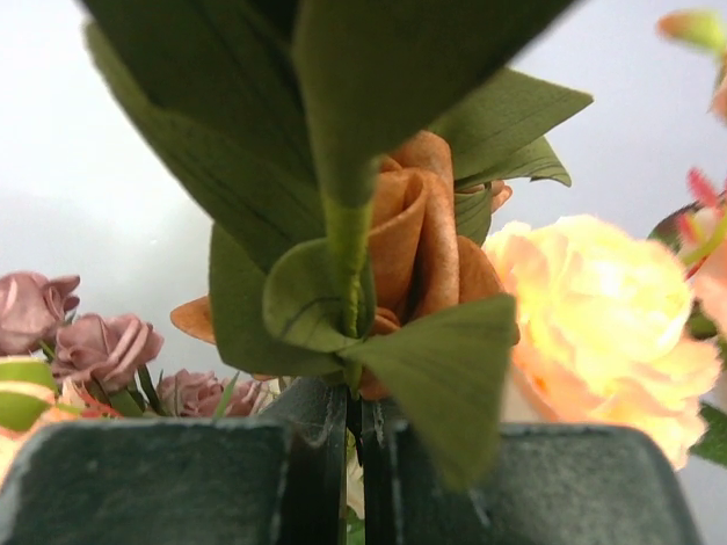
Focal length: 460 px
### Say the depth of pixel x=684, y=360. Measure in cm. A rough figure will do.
11cm

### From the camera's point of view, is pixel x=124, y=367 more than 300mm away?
nope

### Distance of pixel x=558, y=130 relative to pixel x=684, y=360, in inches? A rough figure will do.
16in

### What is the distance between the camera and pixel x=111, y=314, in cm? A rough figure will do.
41cm

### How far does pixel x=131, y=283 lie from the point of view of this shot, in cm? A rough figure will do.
41cm

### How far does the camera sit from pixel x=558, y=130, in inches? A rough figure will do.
18in

